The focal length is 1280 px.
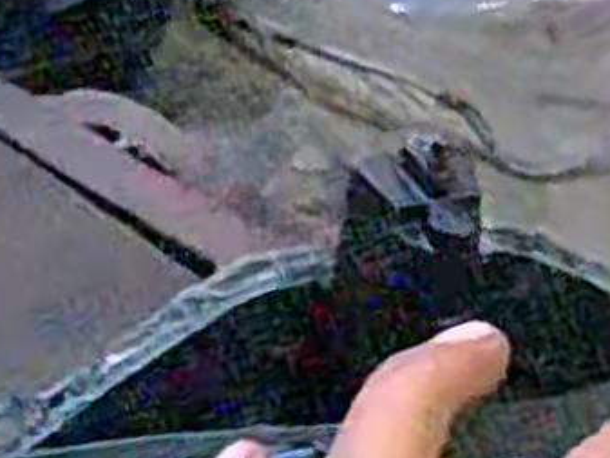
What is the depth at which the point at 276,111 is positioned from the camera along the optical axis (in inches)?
35.10

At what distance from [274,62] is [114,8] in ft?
0.39

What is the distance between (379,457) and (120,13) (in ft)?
2.44

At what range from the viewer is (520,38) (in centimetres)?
92.2

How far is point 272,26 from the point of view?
91.6 centimetres

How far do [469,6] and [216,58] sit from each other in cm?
18.5

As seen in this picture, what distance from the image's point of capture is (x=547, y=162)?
894 millimetres

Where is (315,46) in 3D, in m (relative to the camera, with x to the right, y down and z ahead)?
(0.007, -0.130, 0.914)

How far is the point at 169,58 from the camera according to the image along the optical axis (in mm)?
903

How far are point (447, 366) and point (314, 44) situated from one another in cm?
71.8

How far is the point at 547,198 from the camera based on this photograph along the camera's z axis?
2.636ft

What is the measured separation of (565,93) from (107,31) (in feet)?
1.06

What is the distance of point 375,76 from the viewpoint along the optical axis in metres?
0.90

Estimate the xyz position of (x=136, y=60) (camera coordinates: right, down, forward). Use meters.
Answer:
(-0.119, -0.120, 0.900)

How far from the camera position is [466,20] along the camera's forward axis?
922 millimetres

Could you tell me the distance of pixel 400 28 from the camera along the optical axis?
91.5 centimetres

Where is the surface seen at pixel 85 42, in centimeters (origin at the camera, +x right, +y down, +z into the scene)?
(-15.4, -13.2, 89.1)
